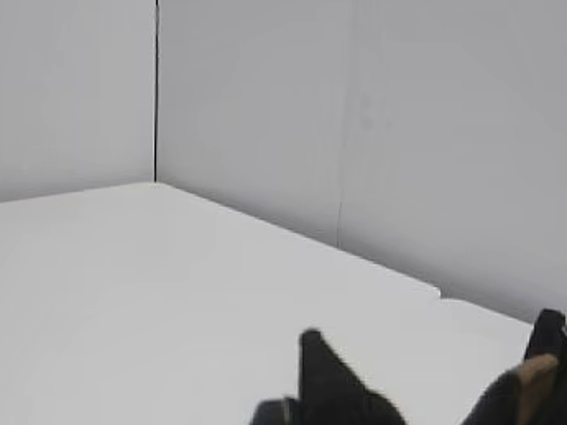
In this image, the depth of the white wall at <262, 38> is roughly 0.89 m.
The surface at <112, 187> has a depth from the camera of 1.00 m.
The surface at <247, 112> has a depth from the camera of 0.92 m.
The surface at <426, 95> is at a depth of 0.76 m.
The surface at <61, 163> lies at roughly 0.94 m from the camera.
distance from the surface at <112, 187> to the white wall at <262, 38> is roughly 0.27 m
